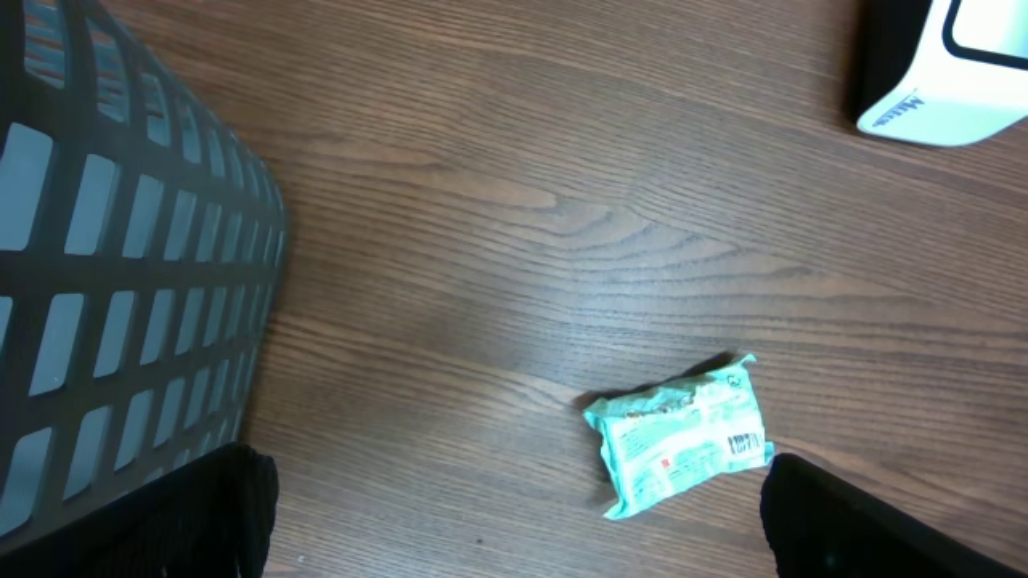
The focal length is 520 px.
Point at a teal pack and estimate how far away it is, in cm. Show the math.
Position in the image: (683, 427)
Edge pixels: (606, 460), (760, 414)
Span in pixels = √((760 − 606)² + (460 − 414)²) = 161 px
Actual span ≈ 10.7 cm
Depth = focal length × actual span / span in pixels = 520 × 10.7 / 161 = 34.6 cm
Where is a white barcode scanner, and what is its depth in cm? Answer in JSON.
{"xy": [943, 97], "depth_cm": 31.0}
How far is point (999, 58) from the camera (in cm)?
29.8
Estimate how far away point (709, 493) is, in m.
0.360
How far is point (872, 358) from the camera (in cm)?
36.7
